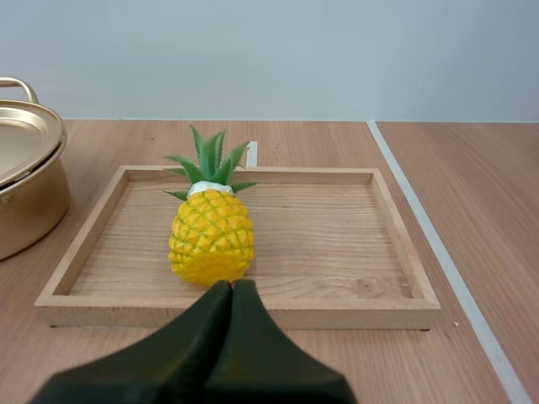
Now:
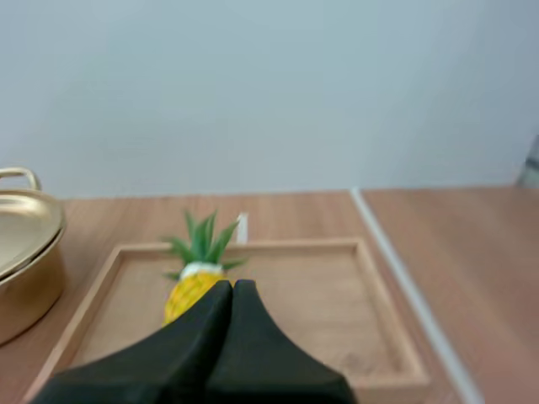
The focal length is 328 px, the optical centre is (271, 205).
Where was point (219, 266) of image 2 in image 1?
[228, 187]
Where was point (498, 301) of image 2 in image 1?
[515, 237]
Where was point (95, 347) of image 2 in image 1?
[103, 262]
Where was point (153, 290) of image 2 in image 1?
[160, 211]
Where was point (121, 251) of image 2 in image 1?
[126, 171]
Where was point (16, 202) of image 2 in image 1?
[13, 114]
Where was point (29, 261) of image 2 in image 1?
[30, 172]
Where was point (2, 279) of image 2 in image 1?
[3, 187]
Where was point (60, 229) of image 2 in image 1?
[60, 142]
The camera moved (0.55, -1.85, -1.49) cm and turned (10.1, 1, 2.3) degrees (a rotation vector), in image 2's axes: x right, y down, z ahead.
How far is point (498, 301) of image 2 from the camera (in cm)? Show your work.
In image 1: (515, 237)
Lens distortion: small
With the camera's turn undone = (515, 237) rotated by (-10.1, -1, -2.3) degrees = (516, 286)
Disparity in x = 516 - 498 = 18 px
Pixels from centre = 516 - 271 = 245 px
Depth = (focal length * move right - pixels from centre * move ahead) / disparity = (328 * 0.55 - 245 * (-1.49)) / 18 = (180.4 - (-365.05)) / 18 = 545.45 / 18 = 30.3 cm
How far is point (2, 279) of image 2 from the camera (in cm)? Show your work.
In image 1: (3, 187)
Lens distortion: small
With the camera's turn undone = (3, 187) rotated by (-10.1, -1, -2.3) degrees = (-8, 256)
Disparity in y = 256 - 279 = -23 px
Pixels from centre = 256 - 205 = 51 px
Depth = (focal length * move down - pixels from centre * move ahead) / disparity = (328 * (-1.85) - 51 * (-1.49)) / (-23) = (-606.8 - (-75.99)) / (-23) = -530.81 / (-23) = 23.1 cm
